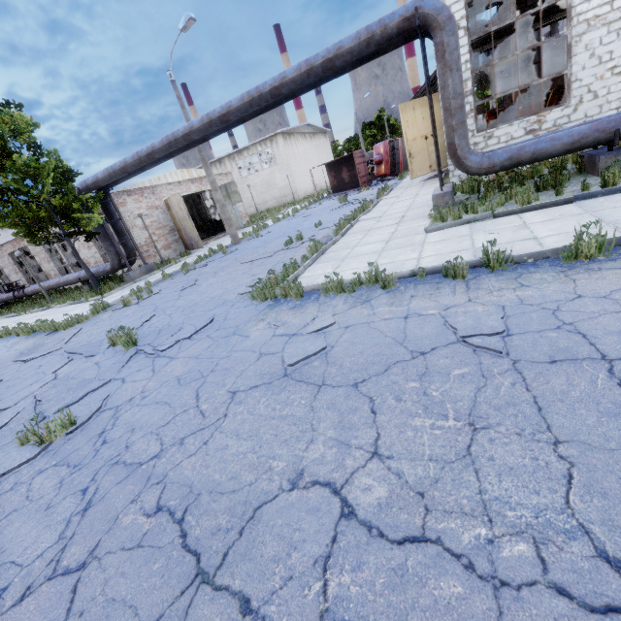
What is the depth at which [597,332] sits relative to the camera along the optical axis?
2990mm

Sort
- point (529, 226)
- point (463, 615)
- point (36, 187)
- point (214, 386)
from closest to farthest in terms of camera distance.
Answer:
point (463, 615) < point (214, 386) < point (529, 226) < point (36, 187)

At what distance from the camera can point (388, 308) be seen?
15.8ft

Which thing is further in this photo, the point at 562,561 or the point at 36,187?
the point at 36,187

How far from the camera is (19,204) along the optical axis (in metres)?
14.2

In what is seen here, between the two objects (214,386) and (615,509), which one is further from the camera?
(214,386)

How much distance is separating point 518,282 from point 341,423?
10.8 ft

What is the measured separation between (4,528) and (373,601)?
11.9 feet

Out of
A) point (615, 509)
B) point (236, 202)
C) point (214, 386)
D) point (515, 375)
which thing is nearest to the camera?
point (615, 509)

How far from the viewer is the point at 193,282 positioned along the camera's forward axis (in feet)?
37.9

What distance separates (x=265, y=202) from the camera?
40031 mm

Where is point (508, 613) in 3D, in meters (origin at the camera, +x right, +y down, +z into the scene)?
(0.95, 1.45, 1.48)

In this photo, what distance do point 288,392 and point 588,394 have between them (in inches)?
107

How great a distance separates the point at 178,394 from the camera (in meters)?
4.36

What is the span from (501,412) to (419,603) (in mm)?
1486

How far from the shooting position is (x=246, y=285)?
8461 mm

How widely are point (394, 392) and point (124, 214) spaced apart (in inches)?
863

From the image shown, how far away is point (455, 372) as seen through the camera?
308cm

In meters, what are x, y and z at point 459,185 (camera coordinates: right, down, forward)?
(5.72, -4.79, 11.93)

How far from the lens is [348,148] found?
66.6 metres

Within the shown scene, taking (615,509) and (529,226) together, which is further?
(529,226)

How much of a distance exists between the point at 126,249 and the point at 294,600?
1954 cm

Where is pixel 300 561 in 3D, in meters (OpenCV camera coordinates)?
(-0.06, 1.58, 1.96)
